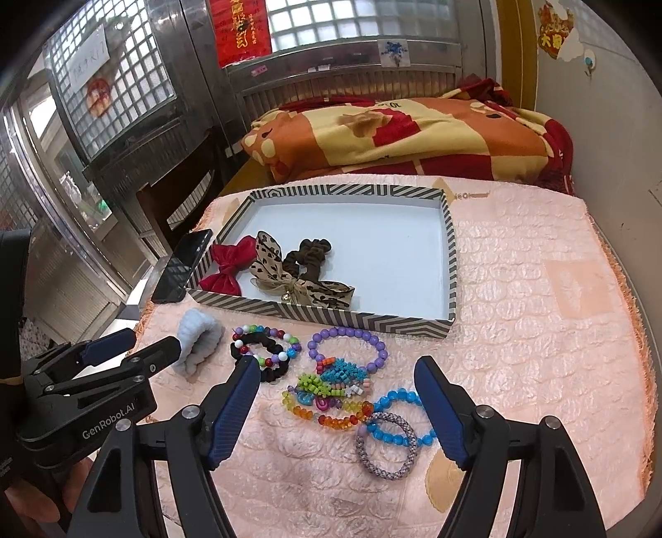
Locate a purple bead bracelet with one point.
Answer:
[350,347]

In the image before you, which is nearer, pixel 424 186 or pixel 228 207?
pixel 424 186

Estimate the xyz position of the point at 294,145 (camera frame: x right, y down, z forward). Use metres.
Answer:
(-0.066, -0.252, 0.381)

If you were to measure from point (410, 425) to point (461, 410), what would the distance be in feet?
0.458

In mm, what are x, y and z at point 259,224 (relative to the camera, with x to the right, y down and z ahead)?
(-125, -115, 406)

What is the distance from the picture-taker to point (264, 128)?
43.2cm

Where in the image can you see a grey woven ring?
(387,445)

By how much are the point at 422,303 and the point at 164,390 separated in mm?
329

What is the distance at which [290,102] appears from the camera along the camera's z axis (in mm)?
564

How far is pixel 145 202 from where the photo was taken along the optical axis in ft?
1.295

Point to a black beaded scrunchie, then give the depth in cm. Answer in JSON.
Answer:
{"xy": [265, 350], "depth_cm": 26.7}

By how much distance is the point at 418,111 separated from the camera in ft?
1.264

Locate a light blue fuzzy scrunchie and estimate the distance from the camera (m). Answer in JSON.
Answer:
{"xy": [196, 337], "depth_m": 0.252}

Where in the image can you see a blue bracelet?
(402, 395)

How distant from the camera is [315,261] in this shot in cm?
30.3

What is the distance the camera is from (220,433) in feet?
0.222

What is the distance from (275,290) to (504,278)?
0.283m

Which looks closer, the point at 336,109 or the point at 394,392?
the point at 394,392

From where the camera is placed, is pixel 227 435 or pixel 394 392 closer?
pixel 227 435

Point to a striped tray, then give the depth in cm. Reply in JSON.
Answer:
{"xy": [355, 320], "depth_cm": 24.5}

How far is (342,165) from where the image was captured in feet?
1.380

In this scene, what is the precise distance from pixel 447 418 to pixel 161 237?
0.609m

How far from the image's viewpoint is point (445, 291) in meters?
0.261
